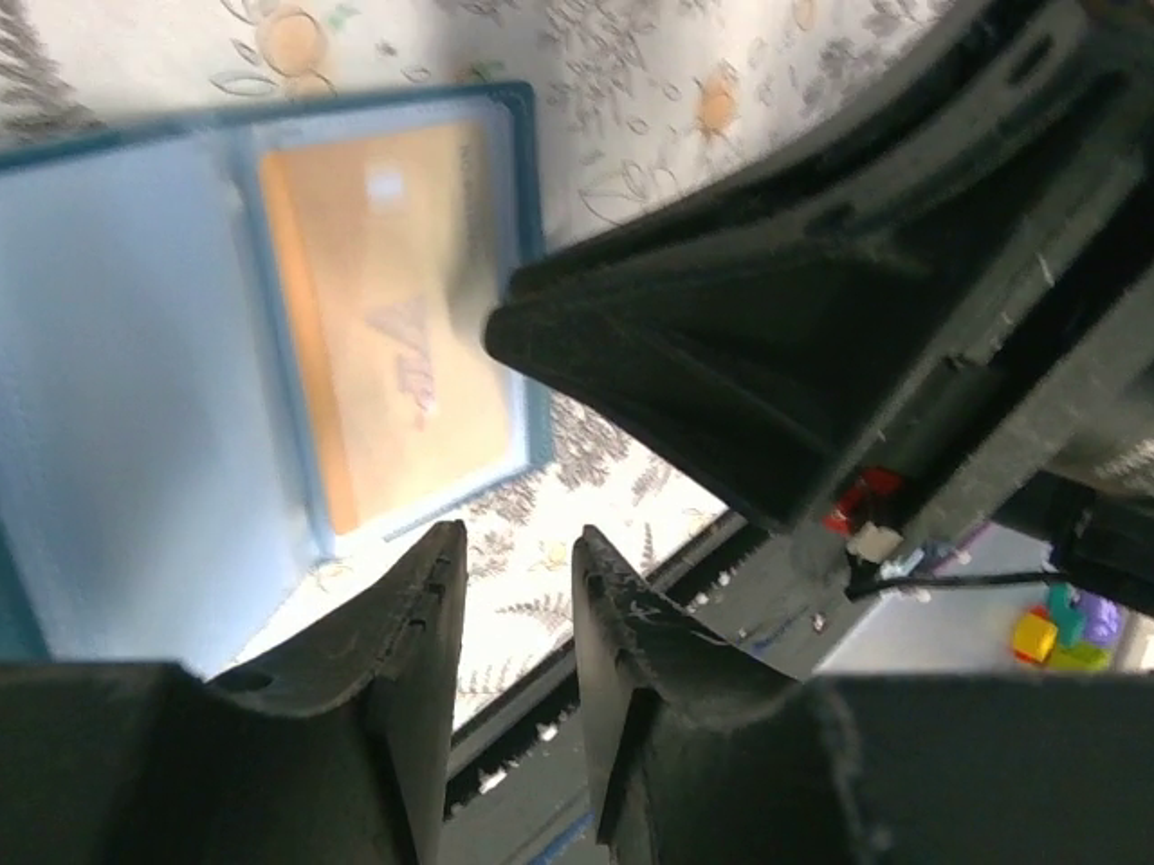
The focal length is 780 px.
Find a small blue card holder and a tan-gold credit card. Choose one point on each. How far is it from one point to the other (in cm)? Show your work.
Small blue card holder: at (20, 316), depth ~ 12.2 cm
Tan-gold credit card: at (381, 208), depth ~ 16.5 cm
Offset in the image plane ~ 5.8 cm
Depth offset = 16.5 - 12.2 = 4.3 cm
Distance = sqrt(offset in the image plane**2 + depth offset**2) = sqrt(5.8**2 + 4.3**2) = 7.2 cm
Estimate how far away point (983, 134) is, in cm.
10.9
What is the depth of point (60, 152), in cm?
12.9
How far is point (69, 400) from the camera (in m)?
0.129
